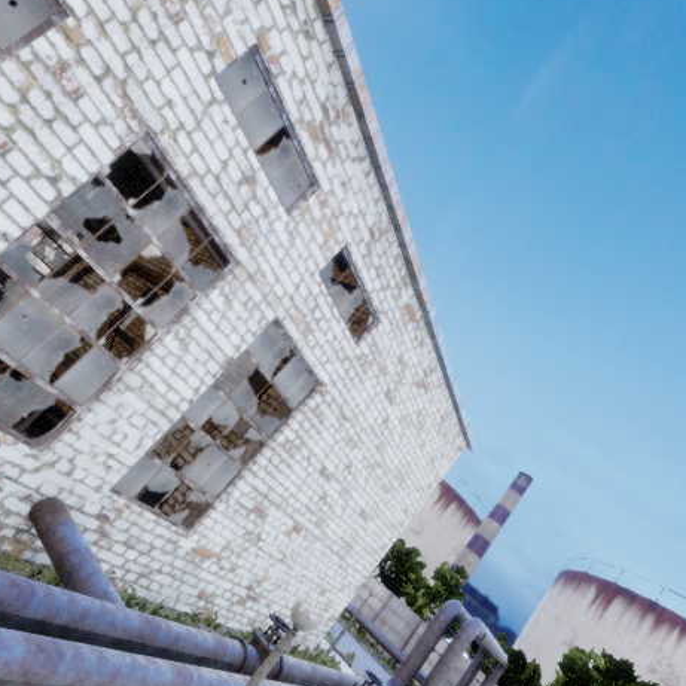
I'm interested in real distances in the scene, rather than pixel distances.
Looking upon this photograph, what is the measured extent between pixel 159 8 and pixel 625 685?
37.4 metres

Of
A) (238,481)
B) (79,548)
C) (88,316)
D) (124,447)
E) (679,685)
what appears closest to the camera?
(79,548)

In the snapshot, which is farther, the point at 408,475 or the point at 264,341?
the point at 408,475

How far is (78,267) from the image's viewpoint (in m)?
24.5

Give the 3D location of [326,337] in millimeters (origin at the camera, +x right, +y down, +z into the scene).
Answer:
(-427, -111, 12507)

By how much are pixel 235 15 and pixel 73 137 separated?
340 cm

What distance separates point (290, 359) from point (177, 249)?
40.6ft

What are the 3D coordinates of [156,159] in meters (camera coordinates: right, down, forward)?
(-3.16, -3.07, 8.38)

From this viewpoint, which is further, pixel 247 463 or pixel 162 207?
pixel 162 207

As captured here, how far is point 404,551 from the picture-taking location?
39561 mm

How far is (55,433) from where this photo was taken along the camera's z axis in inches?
336

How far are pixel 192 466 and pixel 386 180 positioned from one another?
964 cm

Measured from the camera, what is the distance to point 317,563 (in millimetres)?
16152

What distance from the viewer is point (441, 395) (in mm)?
18111

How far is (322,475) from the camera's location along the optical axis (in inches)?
571

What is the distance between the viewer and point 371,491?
17.0 meters

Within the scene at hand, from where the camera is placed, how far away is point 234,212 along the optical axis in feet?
31.0

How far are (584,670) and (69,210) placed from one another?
4011 centimetres

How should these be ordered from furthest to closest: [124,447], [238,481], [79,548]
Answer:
[238,481] > [124,447] > [79,548]

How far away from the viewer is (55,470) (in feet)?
28.2

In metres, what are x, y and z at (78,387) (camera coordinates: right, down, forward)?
(-7.91, 1.38, 14.12)

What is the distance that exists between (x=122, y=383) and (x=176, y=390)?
1.15 meters

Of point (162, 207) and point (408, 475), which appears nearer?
point (408, 475)
